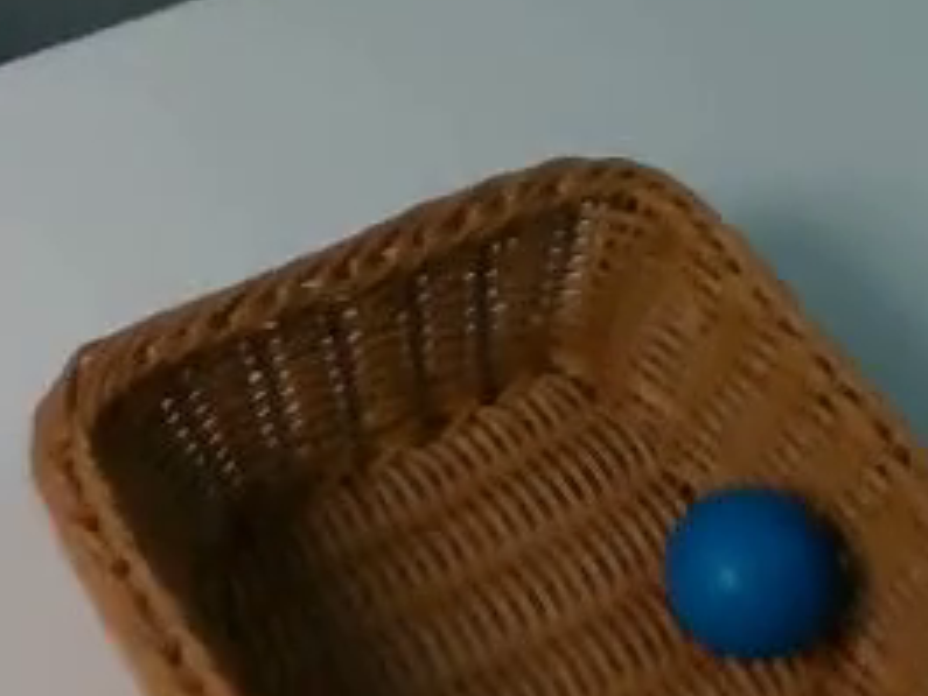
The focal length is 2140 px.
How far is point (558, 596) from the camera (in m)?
0.573
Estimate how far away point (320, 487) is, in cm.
58.4
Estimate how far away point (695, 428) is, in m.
0.600
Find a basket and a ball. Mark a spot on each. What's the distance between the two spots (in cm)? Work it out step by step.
Basket: at (306, 302), depth ≈ 54.7 cm
Ball: at (754, 571), depth ≈ 54.4 cm
Difference in the image plane ≈ 13.3 cm
Depth difference = 54.7 - 54.4 = 0.3 cm
Total distance = √(difference in the image plane² + depth difference²) = √(13.3² + 0.3²) = 13.3 cm
